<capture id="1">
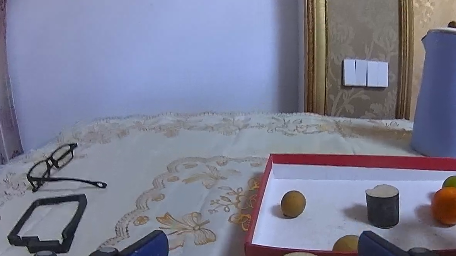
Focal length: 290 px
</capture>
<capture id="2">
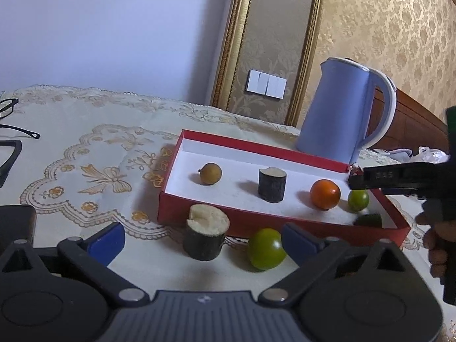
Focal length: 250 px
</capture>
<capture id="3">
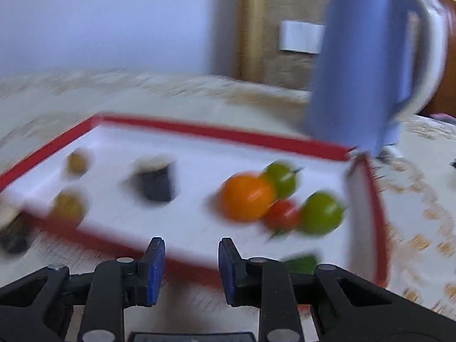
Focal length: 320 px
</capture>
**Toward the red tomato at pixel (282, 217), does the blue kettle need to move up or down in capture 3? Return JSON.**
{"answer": "down"}

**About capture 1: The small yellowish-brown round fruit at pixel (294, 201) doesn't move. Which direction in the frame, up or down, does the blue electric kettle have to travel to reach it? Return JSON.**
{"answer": "down"}

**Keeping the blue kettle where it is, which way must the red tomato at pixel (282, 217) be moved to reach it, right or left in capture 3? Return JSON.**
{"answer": "right"}

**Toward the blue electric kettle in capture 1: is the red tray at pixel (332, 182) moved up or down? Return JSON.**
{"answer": "up"}

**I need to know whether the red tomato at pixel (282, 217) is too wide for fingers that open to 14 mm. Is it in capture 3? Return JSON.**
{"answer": true}

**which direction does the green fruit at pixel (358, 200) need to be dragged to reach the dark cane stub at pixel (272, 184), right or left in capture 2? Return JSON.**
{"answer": "left"}

